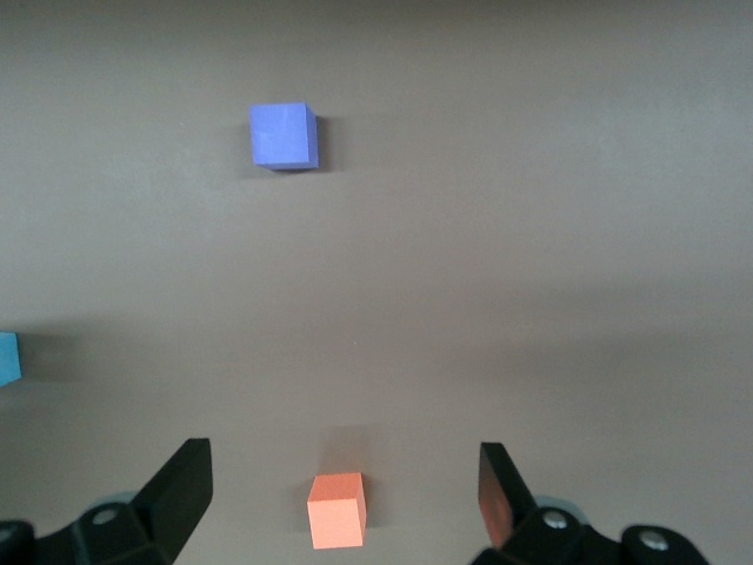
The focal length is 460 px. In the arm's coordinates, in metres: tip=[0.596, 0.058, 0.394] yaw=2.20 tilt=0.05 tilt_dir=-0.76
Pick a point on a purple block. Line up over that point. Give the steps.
Purple block: at (282, 135)
Going straight down, the gripper lands at: (382, 293)
Offset right in the image ~ -0.099 m
Offset up in the image ~ 0.175 m
Image right, in the arm's axes = (cos(yaw), sin(yaw)) = (cos(2.20), sin(2.20)) = (-0.589, 0.808)
Image up, in the arm's axes = (-sin(yaw), cos(yaw)) = (-0.808, -0.589)
Move = offset right * image right + offset up * image up = -0.099 * (-0.589, 0.808) + 0.175 * (-0.808, -0.589) = (-0.083, -0.183) m
Target = tip + move = (0.596, 0.058) + (-0.083, -0.183) = (0.513, -0.125) m
Length of the move = sqrt((-0.083)**2 + (-0.183)**2) = 0.201 m
Lined up to begin with (within 0.02 m)? 0.201 >= 0.02, so no
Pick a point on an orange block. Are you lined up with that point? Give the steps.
Orange block: at (337, 510)
Going straight down, the gripper lands at: (382, 293)
Offset right in the image ~ -0.055 m
Offset up in the image ~ -0.253 m
Image right, in the arm's axes = (cos(yaw), sin(yaw)) = (cos(2.20), sin(2.20)) = (-0.589, 0.808)
Image up, in the arm's axes = (-sin(yaw), cos(yaw)) = (-0.808, -0.589)
Move = offset right * image right + offset up * image up = -0.055 * (-0.589, 0.808) + (-0.253) * (-0.808, -0.589) = (0.237, 0.105) m
Target = tip + move = (0.596, 0.058) + (0.237, 0.105) = (0.833, 0.163) m
Length of the move = sqrt(0.237**2 + 0.105**2) = 0.259 m
Lined up (within 0.02 m)? 0.259 >= 0.02, so no
